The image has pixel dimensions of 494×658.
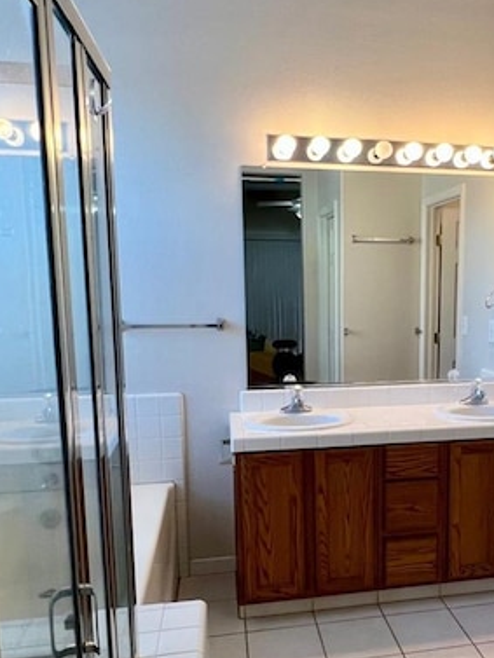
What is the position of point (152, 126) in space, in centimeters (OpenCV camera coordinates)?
(-37, -86, 304)

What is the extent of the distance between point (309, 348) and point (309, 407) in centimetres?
29

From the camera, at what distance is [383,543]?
2724mm

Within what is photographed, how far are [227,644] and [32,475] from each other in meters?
1.88

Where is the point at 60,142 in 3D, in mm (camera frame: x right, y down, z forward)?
(-267, -273, 1074)

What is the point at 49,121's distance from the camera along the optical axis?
1.04 m

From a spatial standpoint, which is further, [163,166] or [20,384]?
[163,166]

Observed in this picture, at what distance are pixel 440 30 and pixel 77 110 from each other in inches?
93.5

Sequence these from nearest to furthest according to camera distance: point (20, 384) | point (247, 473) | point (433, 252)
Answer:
1. point (20, 384)
2. point (247, 473)
3. point (433, 252)

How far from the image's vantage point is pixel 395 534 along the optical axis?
272 cm

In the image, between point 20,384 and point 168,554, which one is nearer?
point 20,384

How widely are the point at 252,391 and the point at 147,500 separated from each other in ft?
2.24

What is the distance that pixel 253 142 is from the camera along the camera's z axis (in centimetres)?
307

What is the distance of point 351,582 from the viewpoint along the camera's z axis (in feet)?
8.95

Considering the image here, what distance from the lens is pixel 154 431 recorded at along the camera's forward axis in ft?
10.1

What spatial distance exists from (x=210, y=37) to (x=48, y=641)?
2.64m

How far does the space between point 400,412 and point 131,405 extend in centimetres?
124

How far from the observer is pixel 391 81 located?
3.06m

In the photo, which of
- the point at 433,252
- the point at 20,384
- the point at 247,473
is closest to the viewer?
the point at 20,384

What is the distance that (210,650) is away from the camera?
2541 mm

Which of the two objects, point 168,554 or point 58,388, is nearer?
point 58,388

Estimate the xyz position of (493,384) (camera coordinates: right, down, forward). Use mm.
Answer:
(1247, 285, 3118)

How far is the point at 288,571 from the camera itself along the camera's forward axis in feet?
8.88
